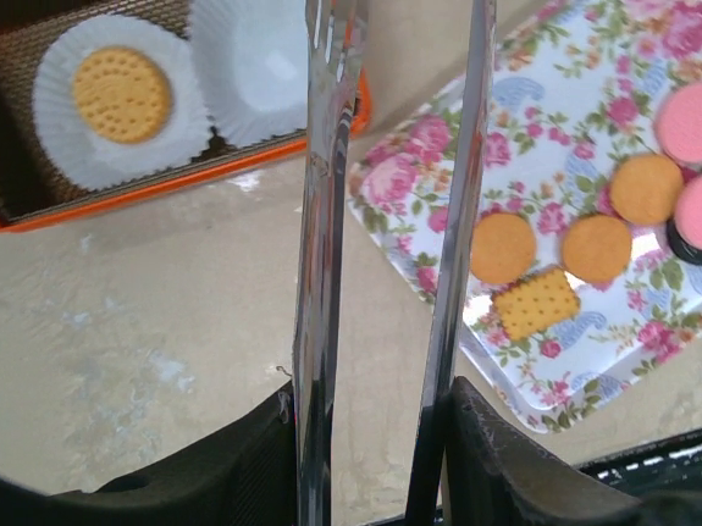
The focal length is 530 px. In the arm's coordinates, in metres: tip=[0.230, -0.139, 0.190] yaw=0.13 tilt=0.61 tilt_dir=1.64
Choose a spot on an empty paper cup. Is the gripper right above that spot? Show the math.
Empty paper cup: pixel (253, 61)
Going straight down, the gripper lands at: (385, 275)
Offset right in the picture ≈ -0.070 m
Offset up in the picture ≈ 0.120 m
Picture right, in the arm's axes = (cos(yaw), sin(yaw)) = (cos(0.13), sin(0.13)) = (0.992, 0.130)
Picture up, in the arm's axes = (-sin(yaw), cos(yaw)) = (-0.130, 0.992)
Move = offset right · picture right + offset up · picture up = -0.070 · (0.992, 0.130) + 0.120 · (-0.130, 0.992) = (-0.085, 0.110) m
Target = tip + move = (0.230, -0.139) + (-0.085, 0.110) = (0.145, -0.029) m
Length of the move = √((-0.085)² + 0.110²) = 0.139 m
Lined up (within 0.02 m)? 0.139 ≥ 0.02, so no
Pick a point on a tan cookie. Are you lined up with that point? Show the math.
Tan cookie: pixel (120, 93)
Going straight down, the gripper lands at: (385, 275)
Offset right in the picture ≈ -0.138 m
Offset up in the picture ≈ 0.102 m
Picture right, in the arm's axes = (cos(yaw), sin(yaw)) = (cos(0.13), sin(0.13)) = (0.992, 0.130)
Picture up, in the arm's axes = (-sin(yaw), cos(yaw)) = (-0.130, 0.992)
Move = offset right · picture right + offset up · picture up = -0.138 · (0.992, 0.130) + 0.102 · (-0.130, 0.992) = (-0.150, 0.083) m
Target = tip + move = (0.230, -0.139) + (-0.150, 0.083) = (0.080, -0.056) m
Length of the move = √((-0.150)² + 0.083²) = 0.171 m
Lined up (within 0.02 m)? 0.171 ≥ 0.02, so no
